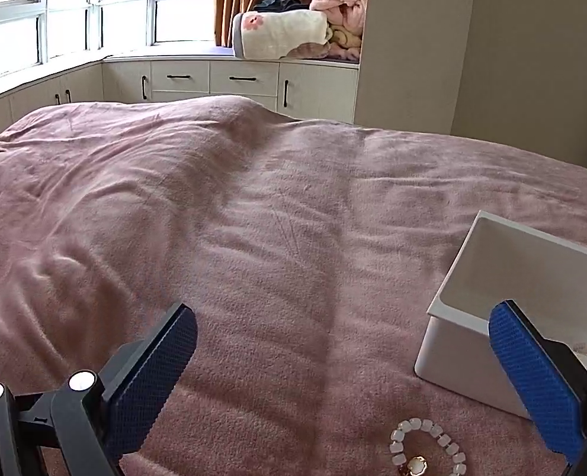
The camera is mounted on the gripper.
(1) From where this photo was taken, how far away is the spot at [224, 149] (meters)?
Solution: 0.592 meters.
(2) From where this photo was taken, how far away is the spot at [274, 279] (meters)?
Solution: 0.373 meters.
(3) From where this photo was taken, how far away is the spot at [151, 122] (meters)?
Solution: 0.658 meters.
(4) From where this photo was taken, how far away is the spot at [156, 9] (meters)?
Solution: 2.039 meters.
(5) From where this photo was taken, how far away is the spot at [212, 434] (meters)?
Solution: 0.235 meters.
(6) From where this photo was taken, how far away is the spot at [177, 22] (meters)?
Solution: 2.065 meters.
